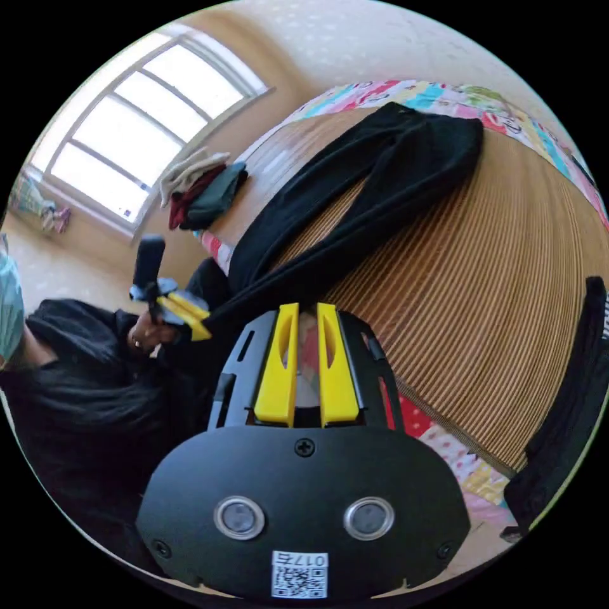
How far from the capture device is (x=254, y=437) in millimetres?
47

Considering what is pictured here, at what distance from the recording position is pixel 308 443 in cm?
4.7

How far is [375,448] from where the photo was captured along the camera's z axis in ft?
0.141

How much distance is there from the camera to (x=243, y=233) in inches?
18.07

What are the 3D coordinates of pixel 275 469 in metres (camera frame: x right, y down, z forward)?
(-0.009, 0.045, 0.039)

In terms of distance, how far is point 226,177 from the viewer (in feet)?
1.760

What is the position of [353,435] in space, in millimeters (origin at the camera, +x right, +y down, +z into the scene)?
(15, 39, 47)

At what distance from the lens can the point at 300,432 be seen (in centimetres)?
4.8

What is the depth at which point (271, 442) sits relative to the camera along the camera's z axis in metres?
0.046

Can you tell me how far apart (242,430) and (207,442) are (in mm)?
13

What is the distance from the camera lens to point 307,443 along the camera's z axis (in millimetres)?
47

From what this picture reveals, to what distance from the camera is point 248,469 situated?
3.8 centimetres

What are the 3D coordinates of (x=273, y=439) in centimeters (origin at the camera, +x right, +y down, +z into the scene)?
(-1.0, 3.9, 4.6)
